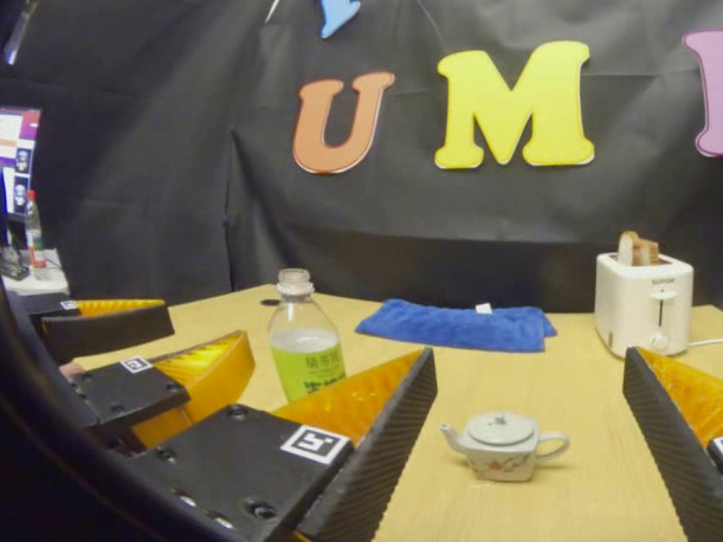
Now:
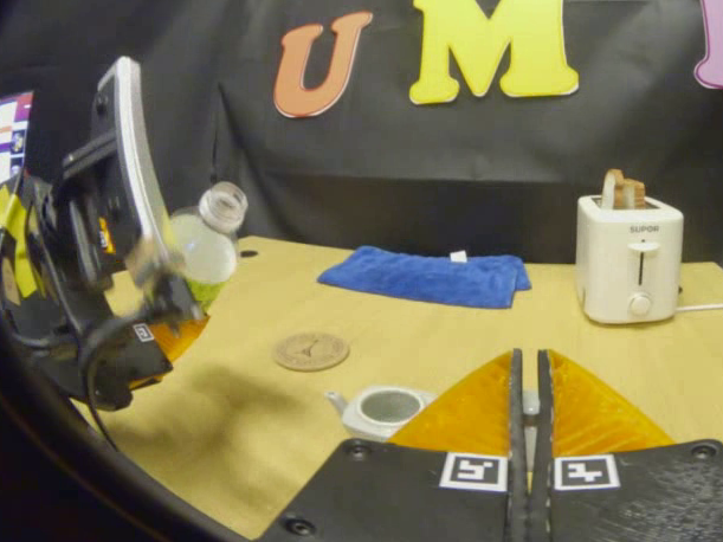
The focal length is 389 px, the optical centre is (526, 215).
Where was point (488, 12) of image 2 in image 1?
[510, 83]
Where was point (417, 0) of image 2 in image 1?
[441, 66]
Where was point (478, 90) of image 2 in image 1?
[502, 158]
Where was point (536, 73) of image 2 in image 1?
[556, 144]
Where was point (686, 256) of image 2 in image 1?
[695, 301]
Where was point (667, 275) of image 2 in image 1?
[682, 317]
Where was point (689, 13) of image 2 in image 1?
[691, 87]
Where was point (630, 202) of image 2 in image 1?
[645, 259]
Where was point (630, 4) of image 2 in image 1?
[639, 78]
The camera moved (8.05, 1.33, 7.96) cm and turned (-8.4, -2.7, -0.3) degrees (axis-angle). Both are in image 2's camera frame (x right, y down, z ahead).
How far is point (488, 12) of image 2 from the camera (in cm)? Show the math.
In image 1: (510, 83)
Lens distortion: too large to triangulate
Depth by eye: about 70.6 cm
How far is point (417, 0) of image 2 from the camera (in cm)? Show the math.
In image 1: (441, 66)
Lens distortion: too large to triangulate
Depth by eye: about 75.5 cm
